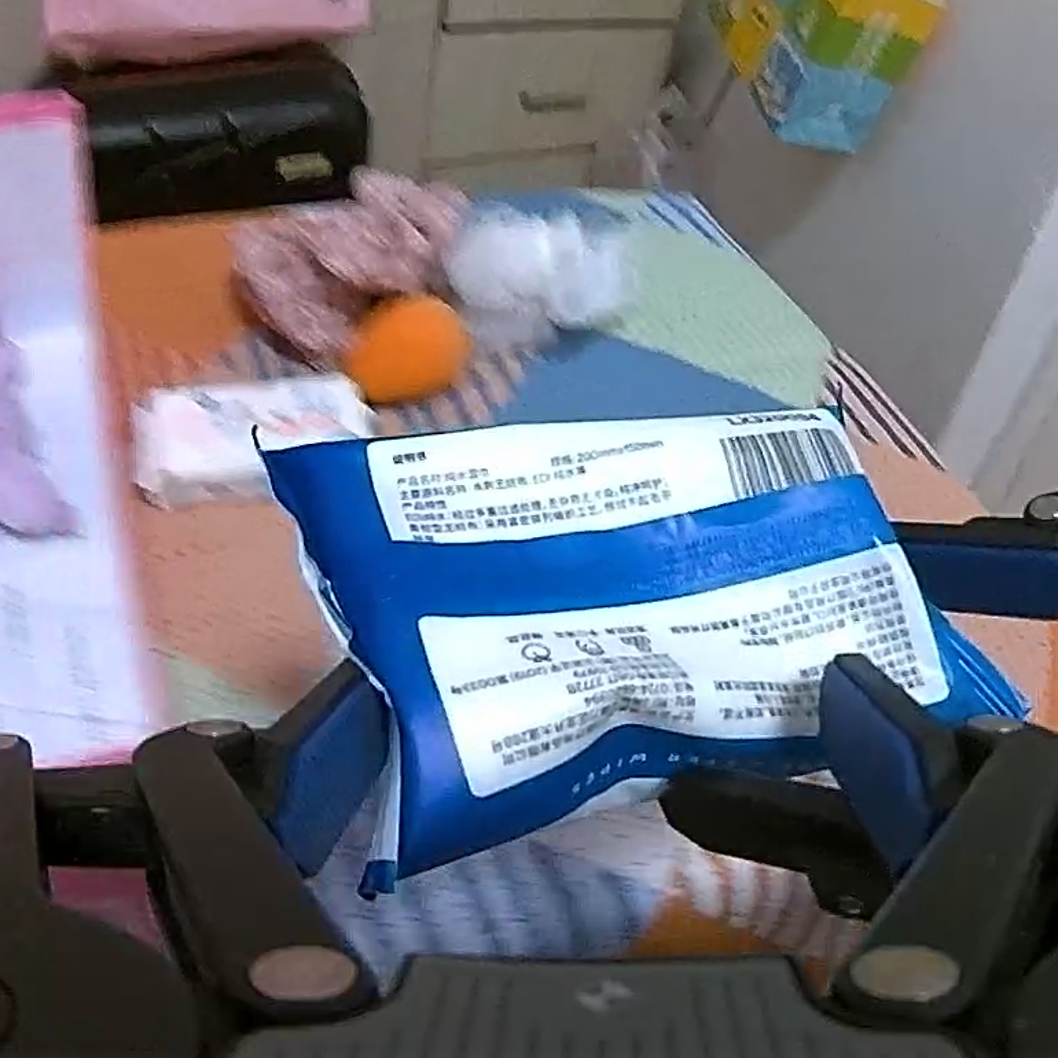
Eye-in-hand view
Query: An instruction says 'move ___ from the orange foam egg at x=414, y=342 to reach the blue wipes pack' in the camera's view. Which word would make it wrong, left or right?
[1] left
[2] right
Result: 1
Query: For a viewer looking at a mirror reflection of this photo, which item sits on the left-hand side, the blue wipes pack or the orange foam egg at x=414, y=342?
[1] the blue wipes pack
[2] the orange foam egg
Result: 1
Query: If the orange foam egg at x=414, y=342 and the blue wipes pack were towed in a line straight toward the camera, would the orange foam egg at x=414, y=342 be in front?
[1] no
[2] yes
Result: 1
